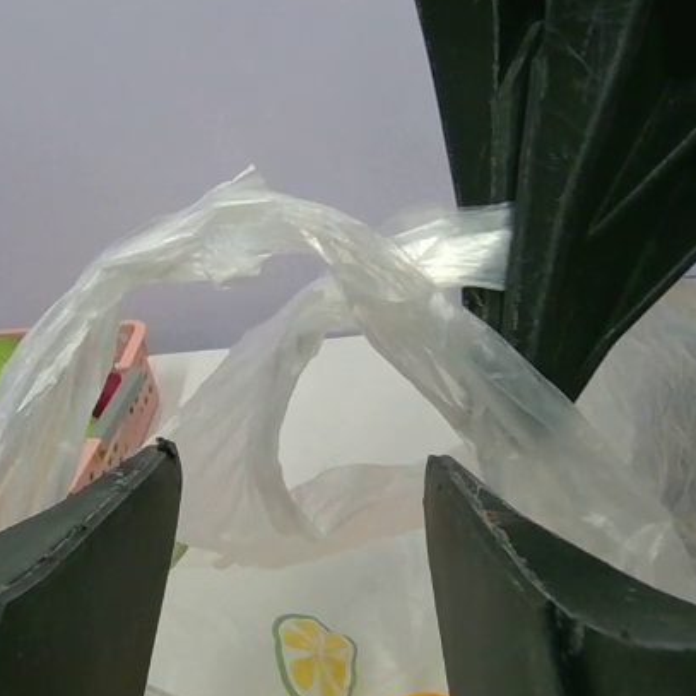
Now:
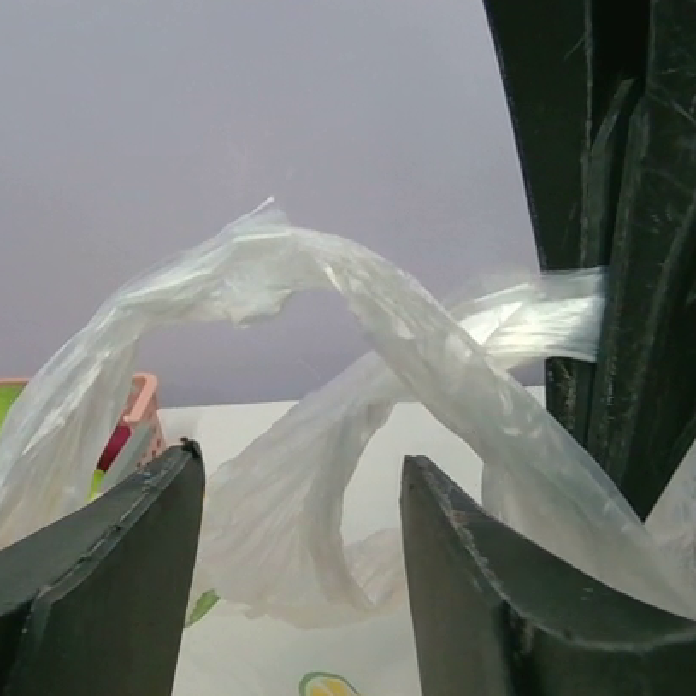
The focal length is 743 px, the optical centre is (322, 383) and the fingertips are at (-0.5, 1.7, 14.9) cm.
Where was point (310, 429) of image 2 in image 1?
[249, 366]
